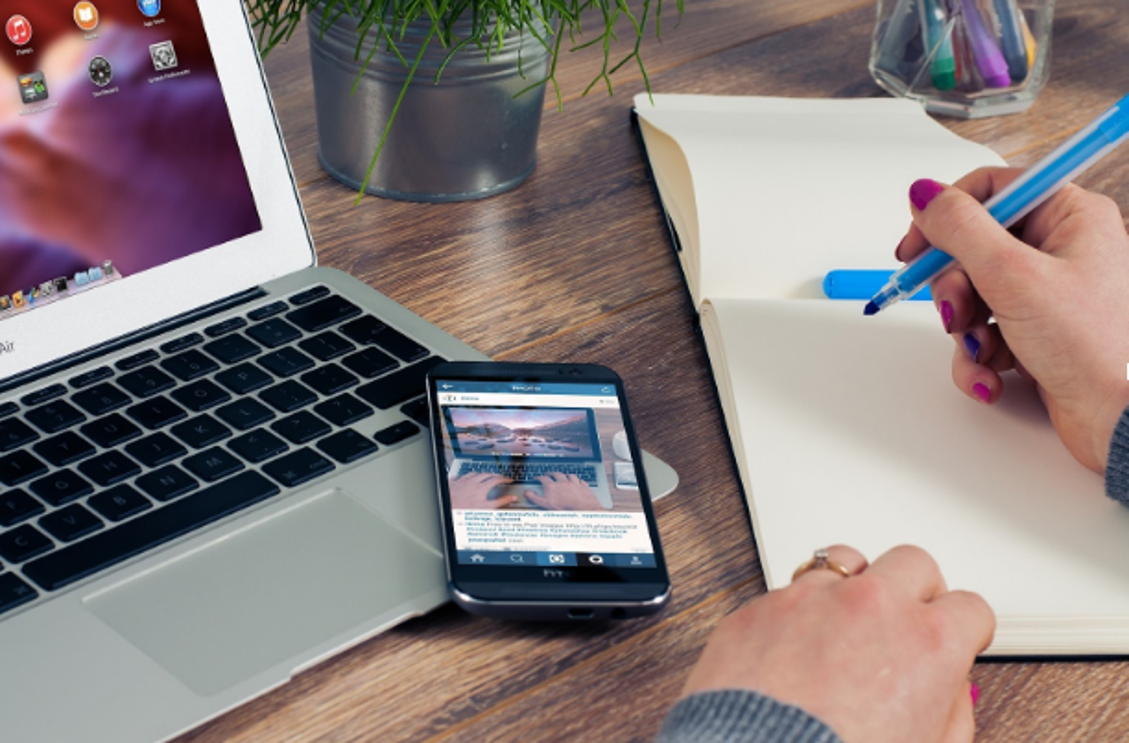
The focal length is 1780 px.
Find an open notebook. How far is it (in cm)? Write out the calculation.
Pixel: (880, 373)
Edges: (687, 96), (1057, 649)
Size in the image = √((1057 − 687)² + (649 − 96)²) = 665 px
Real size ≈ 25.8 cm
Depth = focal length × real size ÷ size in the image = 1780 × 25.8 ÷ 665 = 69.1 cm
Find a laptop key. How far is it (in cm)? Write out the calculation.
Pixel: (148, 531)
Edges: (26, 576), (270, 483)
Size in the image = √((270 − 26)² + (576 − 483)²) = 261 px
Real size ≈ 8.7 cm
Depth = focal length × real size ÷ size in the image = 1780 × 8.7 ÷ 261 = 59.3 cm
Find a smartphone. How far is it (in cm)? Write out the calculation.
Pixel: (541, 495)
Edges: (480, 364), (600, 618)
Size in the image = √((600 − 480)² + (618 − 364)²) = 281 px
Real size ≈ 9.6 cm
Depth = focal length × real size ÷ size in the image = 1780 × 9.6 ÷ 281 = 60.8 cm
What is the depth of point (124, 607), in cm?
57.5
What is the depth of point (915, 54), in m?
0.96
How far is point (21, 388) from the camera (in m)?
0.66
